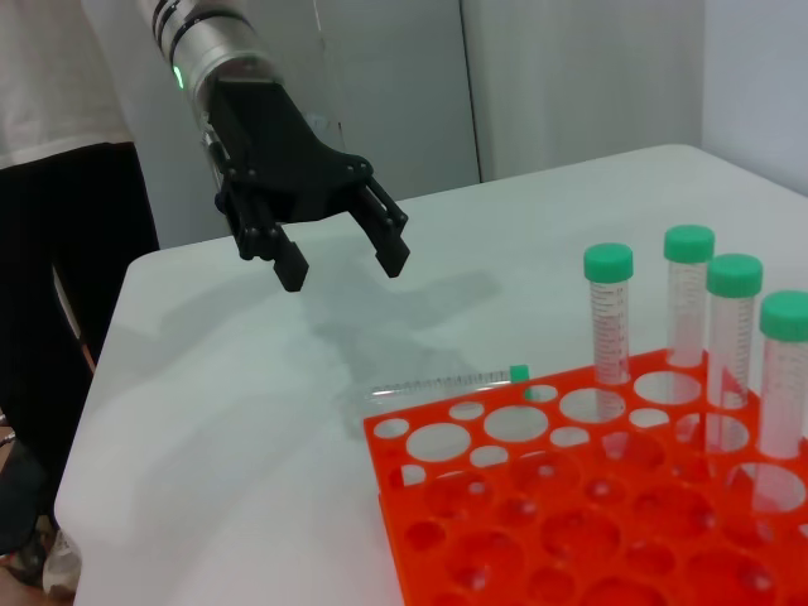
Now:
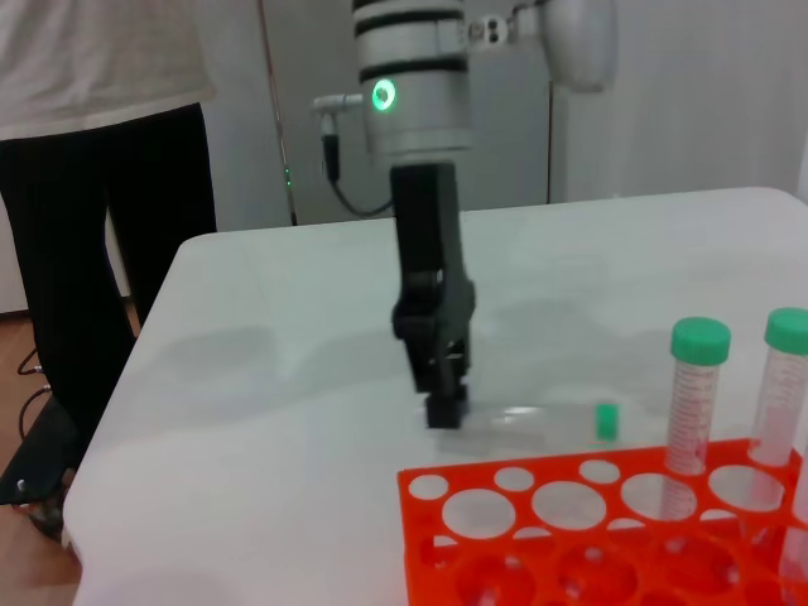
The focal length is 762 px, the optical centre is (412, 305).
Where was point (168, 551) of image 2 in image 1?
[160, 527]
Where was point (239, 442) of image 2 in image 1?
[213, 428]
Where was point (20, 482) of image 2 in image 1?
out of view
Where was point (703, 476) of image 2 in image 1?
[629, 384]
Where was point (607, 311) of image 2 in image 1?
[542, 271]
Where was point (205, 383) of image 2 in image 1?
[173, 382]
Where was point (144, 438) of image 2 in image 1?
[123, 437]
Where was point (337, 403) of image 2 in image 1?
[302, 382]
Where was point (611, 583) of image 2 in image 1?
[559, 481]
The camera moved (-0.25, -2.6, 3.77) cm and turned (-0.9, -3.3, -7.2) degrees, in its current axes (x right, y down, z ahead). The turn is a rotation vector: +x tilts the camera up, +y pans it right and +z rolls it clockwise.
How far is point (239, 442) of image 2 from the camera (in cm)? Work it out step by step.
Same point in image 1: (213, 428)
Lens distortion: small
Without the rotation = (213, 428) rotated by (0.9, 3.3, 7.2) degrees = (247, 391)
Disparity in y = 391 - 442 = -51 px
Pixels from centre = 391 - 305 = 86 px
Depth = (focal length * move down - pixels from centre * move ahead) / disparity = (762 * (-2.6) - 86 * 3.77) / (-51) = (-1981.2 - 324.22) / (-51) = -2305.42 / (-51) = 45.2 cm
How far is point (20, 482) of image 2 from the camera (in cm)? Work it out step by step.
Same point in image 1: out of view, so can't triangulate
Estimated depth ≈ 153.6 cm
